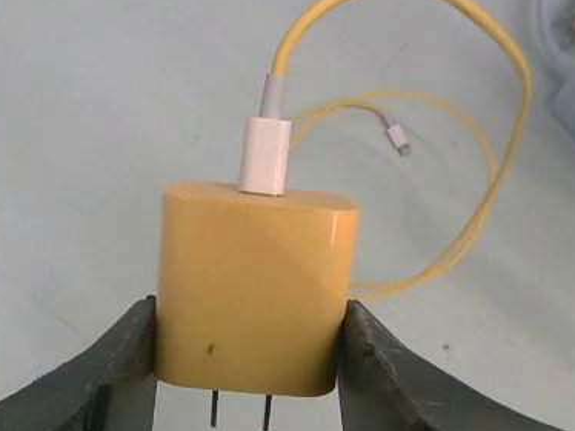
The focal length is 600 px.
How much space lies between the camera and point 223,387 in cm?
13.1

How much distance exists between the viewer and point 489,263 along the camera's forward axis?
382 mm

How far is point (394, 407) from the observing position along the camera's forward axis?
8.5cm

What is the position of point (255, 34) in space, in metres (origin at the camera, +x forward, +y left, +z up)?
(0.437, 0.023, 0.129)

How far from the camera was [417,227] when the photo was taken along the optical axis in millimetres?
391

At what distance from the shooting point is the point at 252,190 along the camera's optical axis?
137mm

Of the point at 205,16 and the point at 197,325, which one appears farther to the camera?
the point at 205,16

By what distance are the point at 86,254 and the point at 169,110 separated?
117 millimetres

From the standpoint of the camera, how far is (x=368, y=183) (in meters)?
0.40

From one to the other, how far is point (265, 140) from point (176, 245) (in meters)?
0.03

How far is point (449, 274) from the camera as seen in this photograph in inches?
15.05

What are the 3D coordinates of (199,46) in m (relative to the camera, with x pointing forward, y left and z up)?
(0.438, 0.064, 0.122)

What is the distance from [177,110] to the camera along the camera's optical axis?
426mm

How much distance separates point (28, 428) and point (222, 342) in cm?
6.0

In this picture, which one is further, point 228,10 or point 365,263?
point 228,10

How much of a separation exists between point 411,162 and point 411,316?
101mm

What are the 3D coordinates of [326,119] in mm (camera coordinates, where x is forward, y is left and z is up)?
(416, -26, 65)

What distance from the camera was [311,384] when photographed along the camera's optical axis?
13.2 cm

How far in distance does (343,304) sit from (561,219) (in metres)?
0.30

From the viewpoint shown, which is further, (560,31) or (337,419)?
(560,31)

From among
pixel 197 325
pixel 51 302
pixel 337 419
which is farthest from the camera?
pixel 51 302

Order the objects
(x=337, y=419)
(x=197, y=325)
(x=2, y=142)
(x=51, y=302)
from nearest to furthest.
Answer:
(x=197, y=325)
(x=337, y=419)
(x=51, y=302)
(x=2, y=142)

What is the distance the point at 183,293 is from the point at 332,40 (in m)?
0.34
